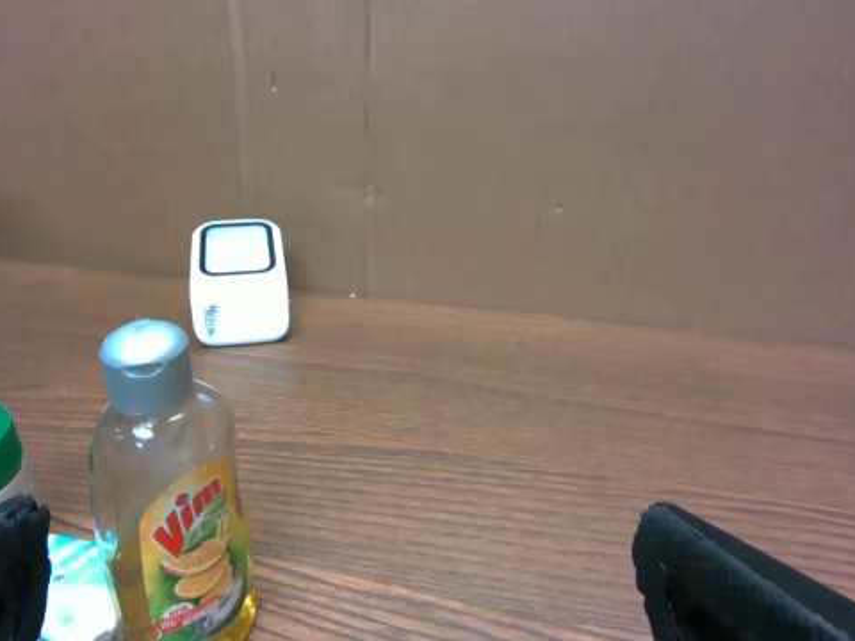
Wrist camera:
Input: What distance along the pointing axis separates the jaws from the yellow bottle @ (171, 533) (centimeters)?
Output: 10.0 centimeters.
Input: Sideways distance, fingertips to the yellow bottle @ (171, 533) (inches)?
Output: 2.9 inches left.
